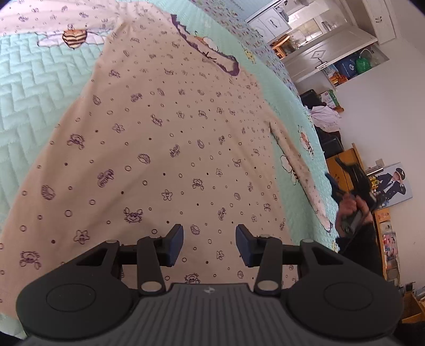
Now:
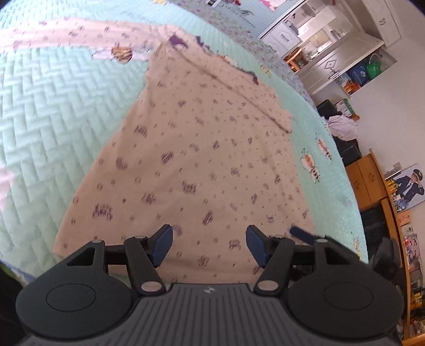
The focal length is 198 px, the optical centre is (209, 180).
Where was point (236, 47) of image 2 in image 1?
[219, 29]
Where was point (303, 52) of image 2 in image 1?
[290, 39]
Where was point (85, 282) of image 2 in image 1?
on the gripper
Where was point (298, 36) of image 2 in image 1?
[288, 23]
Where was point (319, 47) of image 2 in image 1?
[307, 36]
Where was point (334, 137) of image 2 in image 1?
[316, 128]
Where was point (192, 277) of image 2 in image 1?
hidden
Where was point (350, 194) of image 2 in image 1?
[330, 192]
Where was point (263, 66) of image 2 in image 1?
[247, 51]
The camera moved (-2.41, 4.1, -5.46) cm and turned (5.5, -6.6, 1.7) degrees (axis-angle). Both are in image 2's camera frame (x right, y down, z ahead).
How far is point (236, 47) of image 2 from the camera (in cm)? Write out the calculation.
In image 1: (219, 29)
Lens distortion: too large to triangulate
Depth ≈ 71.0 cm
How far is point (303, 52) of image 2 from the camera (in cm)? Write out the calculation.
In image 1: (290, 39)
Lens distortion: too large to triangulate
Depth ≈ 386.2 cm
